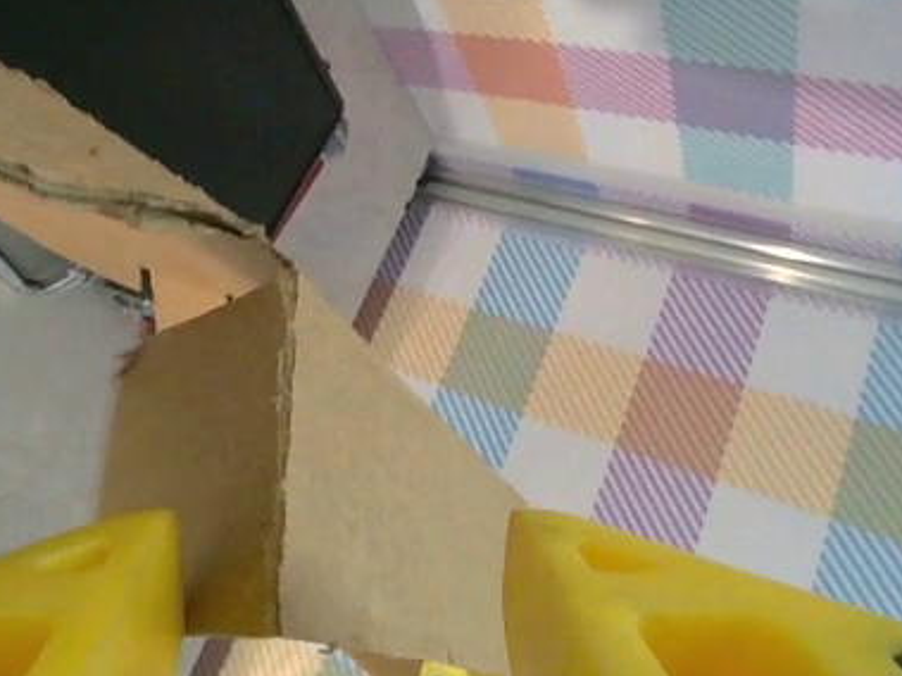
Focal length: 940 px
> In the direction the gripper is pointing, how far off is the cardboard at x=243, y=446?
8 millimeters
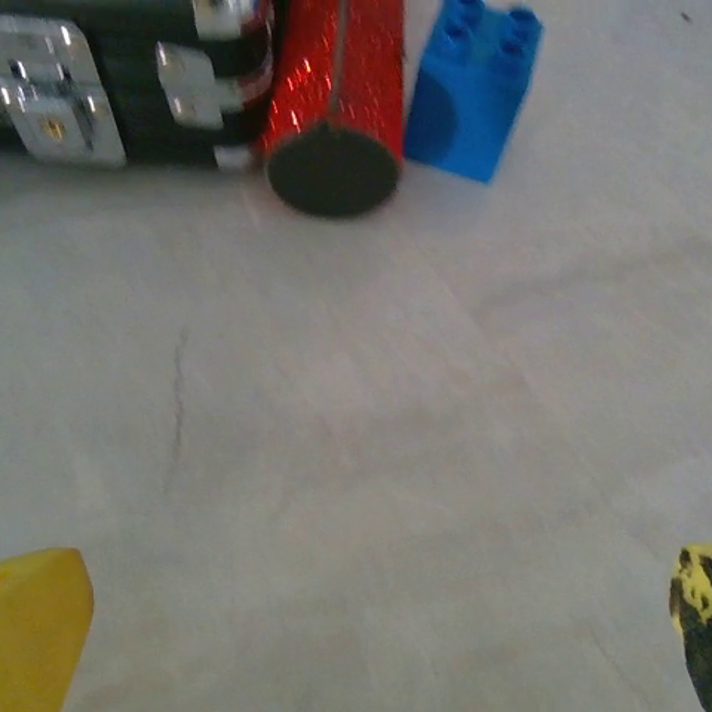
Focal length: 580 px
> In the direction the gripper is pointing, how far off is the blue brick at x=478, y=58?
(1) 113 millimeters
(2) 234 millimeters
1
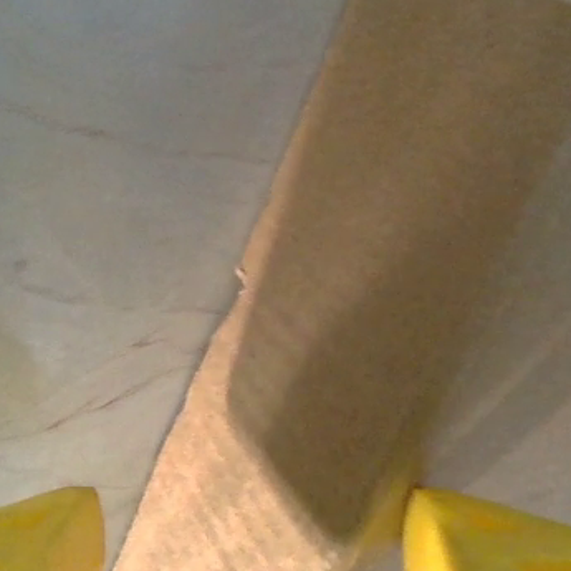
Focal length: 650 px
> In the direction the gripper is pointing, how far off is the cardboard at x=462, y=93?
12 millimeters
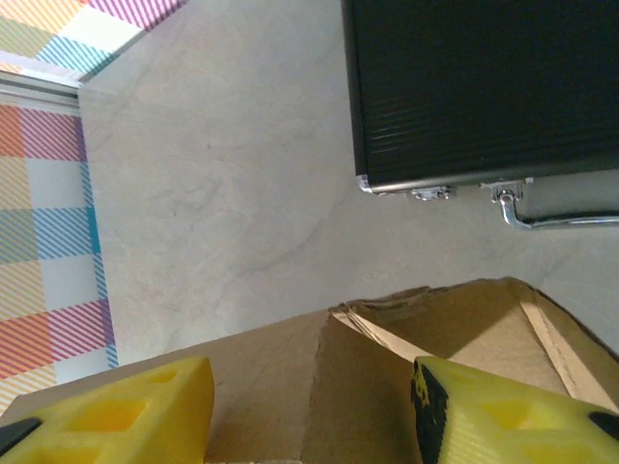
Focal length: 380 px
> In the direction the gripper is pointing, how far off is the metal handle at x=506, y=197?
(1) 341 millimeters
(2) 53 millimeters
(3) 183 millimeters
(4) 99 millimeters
3
